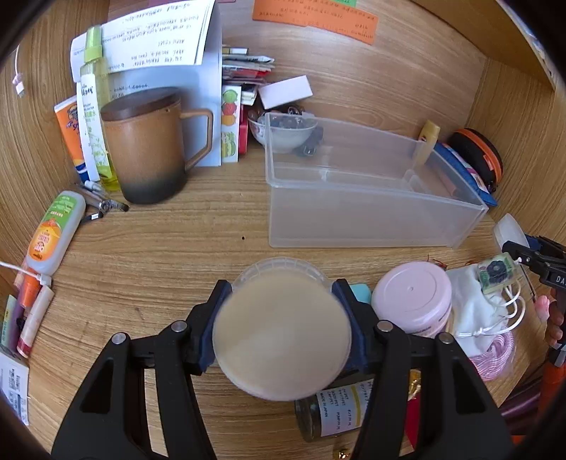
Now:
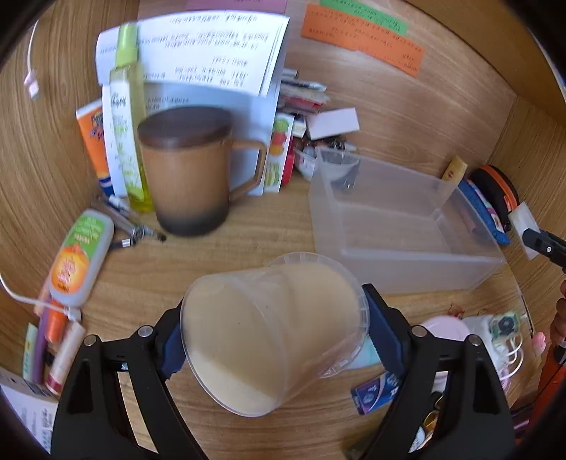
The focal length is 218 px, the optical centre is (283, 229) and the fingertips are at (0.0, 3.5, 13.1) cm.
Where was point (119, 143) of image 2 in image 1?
[89, 128]
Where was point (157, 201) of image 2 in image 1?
[119, 172]
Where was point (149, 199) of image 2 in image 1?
[115, 176]
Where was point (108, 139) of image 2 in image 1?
[82, 129]
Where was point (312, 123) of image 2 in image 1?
[265, 93]
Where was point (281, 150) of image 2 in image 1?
[233, 119]
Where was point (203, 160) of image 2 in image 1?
[151, 127]
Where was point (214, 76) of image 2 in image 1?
[160, 57]
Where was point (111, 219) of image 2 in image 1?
[83, 196]
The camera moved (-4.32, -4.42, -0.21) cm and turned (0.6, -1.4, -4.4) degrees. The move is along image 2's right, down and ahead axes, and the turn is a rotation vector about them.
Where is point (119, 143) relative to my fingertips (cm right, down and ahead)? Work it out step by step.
Match in image 1: (89, 128)
Lens distortion: too large to triangulate
Depth by eye ≈ 16.1 cm
Right of the camera ≈ -16.5 cm
Down from the camera ≈ -8.6 cm
Offset = (right, down, depth) − fingertips = (-16.5, -8.6, 16.1) − (0.0, 3.5, 13.1) = (-16.5, -12.1, 3.0) cm
Would the fingertips close on that exact spot? no
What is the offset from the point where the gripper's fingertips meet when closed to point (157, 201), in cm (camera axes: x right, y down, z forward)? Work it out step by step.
Match in image 1: (119, 172)
Lens distortion: too large to triangulate
Depth by eye ≈ 18.1 cm
Right of the camera ≈ -11.9 cm
Down from the camera ≈ -2.6 cm
Offset = (right, down, depth) − fingertips = (-11.9, -2.6, 18.1) − (0.0, 3.5, 13.1) = (-11.9, -6.1, 5.0) cm
Would the fingertips close on that exact spot? no
